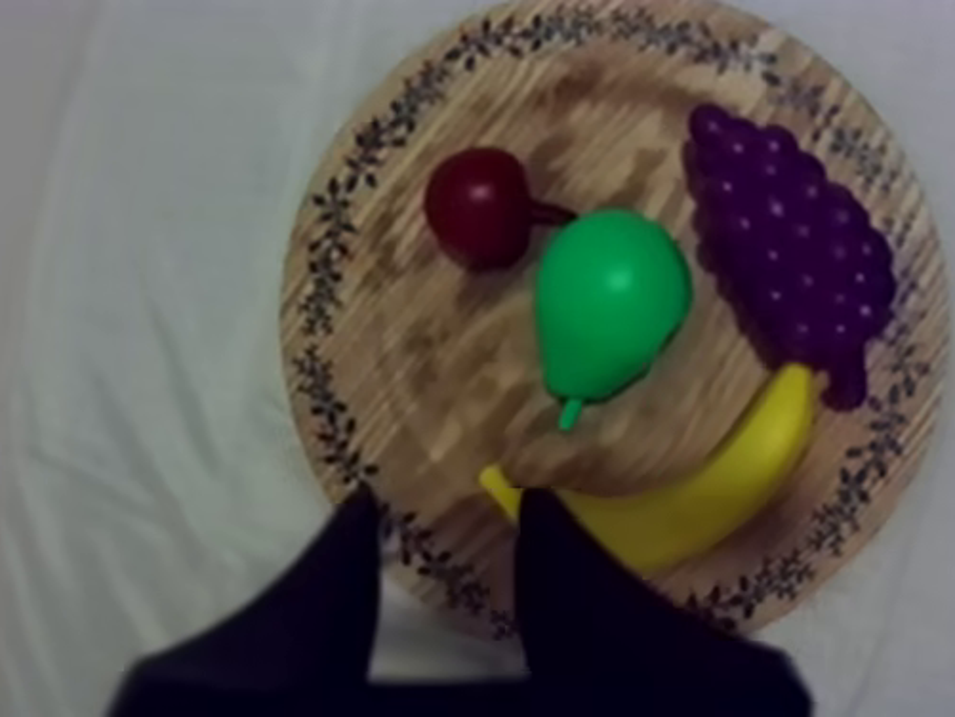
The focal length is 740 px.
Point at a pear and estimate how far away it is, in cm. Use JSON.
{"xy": [612, 277], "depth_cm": 27.6}
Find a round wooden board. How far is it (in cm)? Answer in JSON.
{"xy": [565, 82], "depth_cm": 34.0}
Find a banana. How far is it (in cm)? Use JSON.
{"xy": [658, 527], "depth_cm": 29.3}
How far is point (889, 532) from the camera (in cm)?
28.8
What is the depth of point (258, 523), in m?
0.406
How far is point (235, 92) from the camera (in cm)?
41.5
